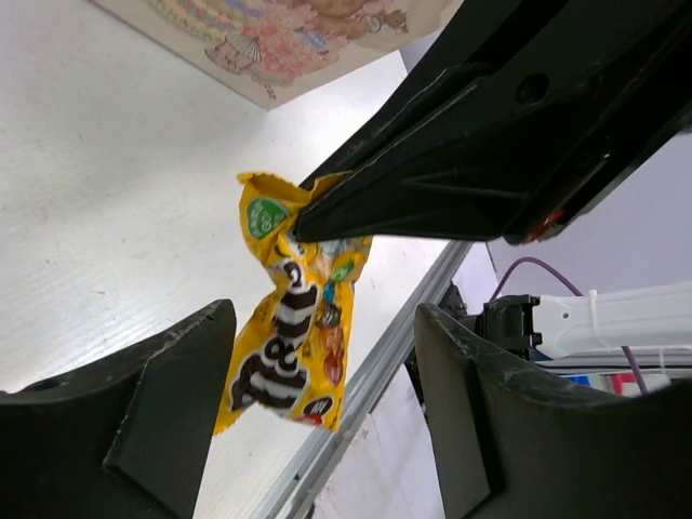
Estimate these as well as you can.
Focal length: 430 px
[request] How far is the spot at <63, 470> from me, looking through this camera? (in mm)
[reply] about 62 mm
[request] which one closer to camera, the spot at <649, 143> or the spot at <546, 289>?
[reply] the spot at <649, 143>
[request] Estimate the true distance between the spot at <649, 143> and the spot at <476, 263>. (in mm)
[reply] about 665 mm
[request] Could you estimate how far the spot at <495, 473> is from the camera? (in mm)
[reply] about 72 mm
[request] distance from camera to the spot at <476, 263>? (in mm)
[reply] about 769 mm
